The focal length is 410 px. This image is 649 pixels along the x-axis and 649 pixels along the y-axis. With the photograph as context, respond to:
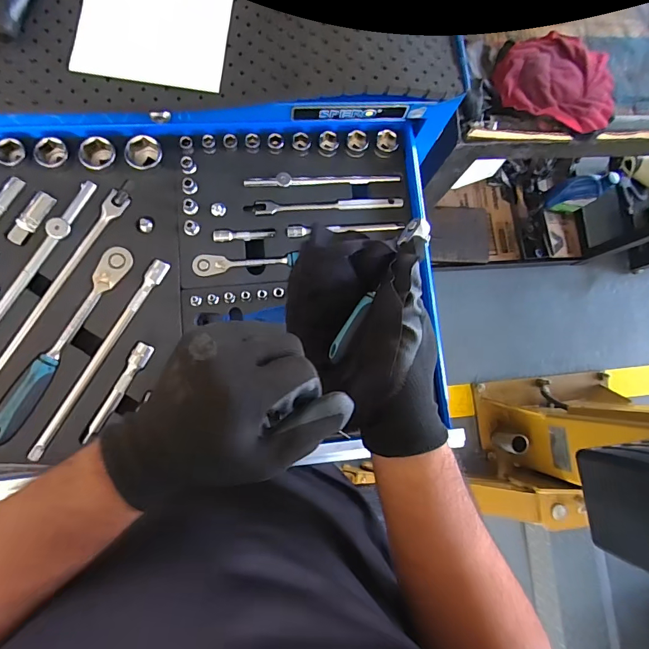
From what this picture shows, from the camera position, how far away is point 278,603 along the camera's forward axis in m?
0.24

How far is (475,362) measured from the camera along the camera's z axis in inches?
62.76

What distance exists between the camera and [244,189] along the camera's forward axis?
0.51m

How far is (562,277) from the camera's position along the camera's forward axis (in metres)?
1.48

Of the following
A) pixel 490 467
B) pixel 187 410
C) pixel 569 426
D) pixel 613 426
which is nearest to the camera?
pixel 187 410

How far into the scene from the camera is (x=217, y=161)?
1.691 ft

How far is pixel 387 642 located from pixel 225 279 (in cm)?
38.2

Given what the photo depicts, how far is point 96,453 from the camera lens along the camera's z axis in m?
0.25

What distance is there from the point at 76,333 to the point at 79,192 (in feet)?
0.55

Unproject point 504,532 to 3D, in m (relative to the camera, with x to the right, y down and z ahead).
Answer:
(0.615, 0.712, 1.415)

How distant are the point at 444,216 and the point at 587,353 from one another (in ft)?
2.48

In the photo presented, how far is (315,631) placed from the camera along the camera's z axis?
226 mm

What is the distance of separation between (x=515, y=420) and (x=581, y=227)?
2.472ft

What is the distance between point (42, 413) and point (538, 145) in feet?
2.50

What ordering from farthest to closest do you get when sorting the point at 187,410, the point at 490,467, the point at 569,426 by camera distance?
the point at 490,467
the point at 569,426
the point at 187,410

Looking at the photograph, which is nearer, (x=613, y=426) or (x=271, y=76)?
(x=271, y=76)

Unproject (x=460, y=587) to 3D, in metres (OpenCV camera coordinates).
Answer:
(0.102, 0.196, 0.308)

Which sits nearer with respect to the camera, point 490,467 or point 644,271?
point 490,467

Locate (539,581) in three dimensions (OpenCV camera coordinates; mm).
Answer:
(739, 881, 1420)

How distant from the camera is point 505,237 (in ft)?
4.89

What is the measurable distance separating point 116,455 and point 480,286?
151.4 centimetres

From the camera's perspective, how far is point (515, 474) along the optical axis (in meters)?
1.36

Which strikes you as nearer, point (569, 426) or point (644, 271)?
point (569, 426)
